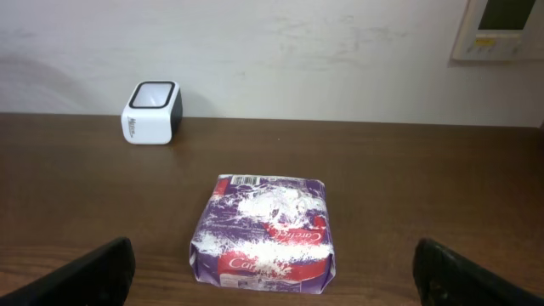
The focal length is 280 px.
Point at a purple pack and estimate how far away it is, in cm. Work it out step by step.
Position in the image: (261, 249)
Edges: (197, 228), (331, 237)
Size in the image = sqrt((331 - 197)^2 + (237 - 228)^2) = 134 px
Actual size ≈ 12.3 cm
Depth = focal length * actual size / size in the image = 280 * 12.3 / 134 = 25.7 cm
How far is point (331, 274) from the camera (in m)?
0.26
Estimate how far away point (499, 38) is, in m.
0.52
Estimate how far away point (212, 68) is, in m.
0.58
